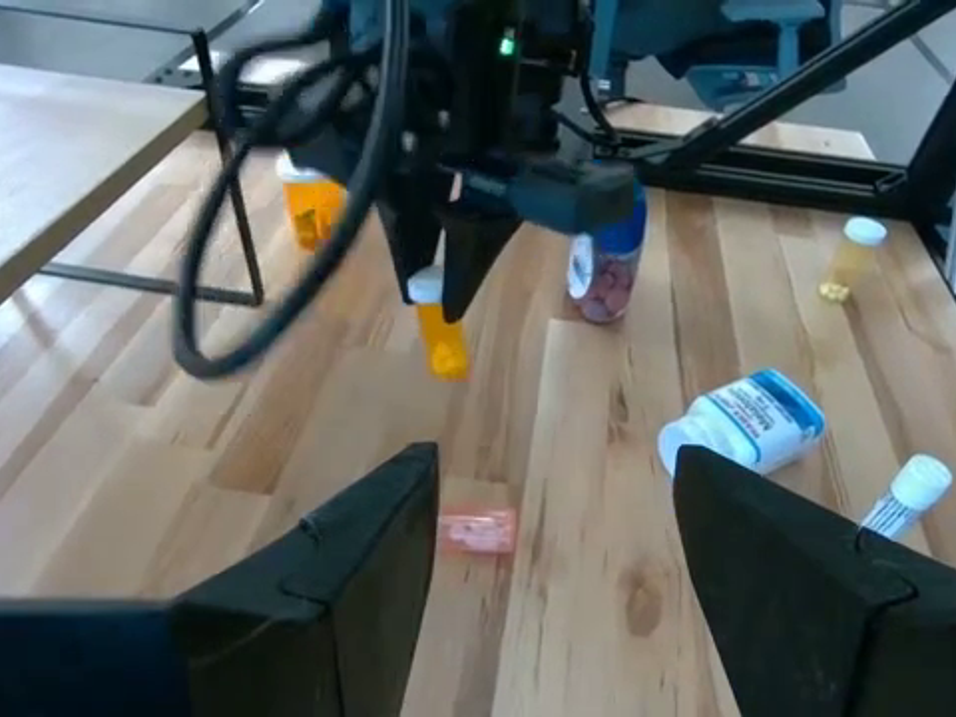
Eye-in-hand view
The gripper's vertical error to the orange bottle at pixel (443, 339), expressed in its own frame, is 5.5 cm down.
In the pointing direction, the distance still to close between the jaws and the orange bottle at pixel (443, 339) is 24.7 cm.
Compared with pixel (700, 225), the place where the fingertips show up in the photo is lower.
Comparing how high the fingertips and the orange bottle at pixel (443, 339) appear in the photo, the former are lower.
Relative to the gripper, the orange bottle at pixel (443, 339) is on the left.
